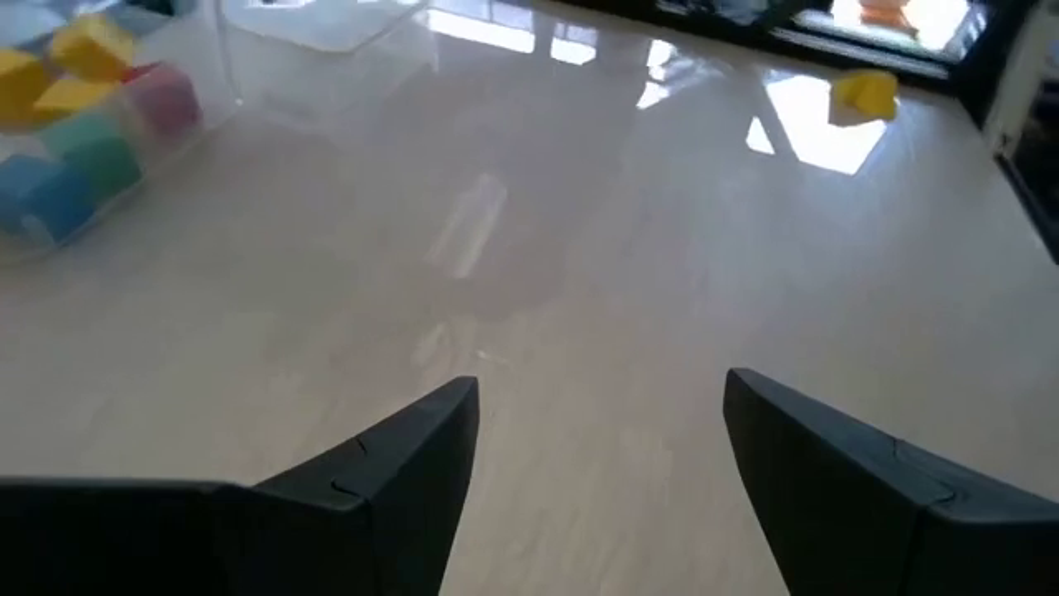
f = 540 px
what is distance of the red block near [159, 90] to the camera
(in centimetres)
32.0
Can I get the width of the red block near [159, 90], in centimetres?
3.8
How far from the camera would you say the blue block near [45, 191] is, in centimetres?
26.2
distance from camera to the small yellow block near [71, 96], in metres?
0.299
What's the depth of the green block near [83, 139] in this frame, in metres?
0.278
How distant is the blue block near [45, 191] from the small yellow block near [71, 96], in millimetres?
74
